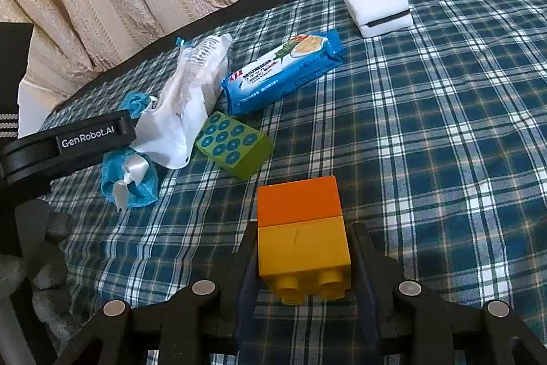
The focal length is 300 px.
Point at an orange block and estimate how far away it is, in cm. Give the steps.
Pixel: (297, 194)
Endpoints: (257, 207), (338, 195)
Size in the image = sqrt((338 - 257)^2 + (207 - 195)^2) = 82 px
Real size: about 3.1 cm
Depth = focal length * real size / size in the image = 300 * 3.1 / 82 = 11.3 cm
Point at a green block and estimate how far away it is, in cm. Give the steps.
Pixel: (235, 149)
Endpoints: (220, 168), (246, 124)
Size in the image = sqrt((246 - 220)^2 + (168 - 124)^2) = 51 px
Real size: about 3.2 cm
Depth = focal length * real size / size in the image = 300 * 3.2 / 51 = 18.8 cm
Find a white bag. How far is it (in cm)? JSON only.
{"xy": [186, 108], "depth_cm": 19.6}
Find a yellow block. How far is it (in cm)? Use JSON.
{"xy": [304, 253], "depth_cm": 10.0}
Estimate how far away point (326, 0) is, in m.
0.314
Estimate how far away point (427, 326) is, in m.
0.061
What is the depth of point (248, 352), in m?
0.112
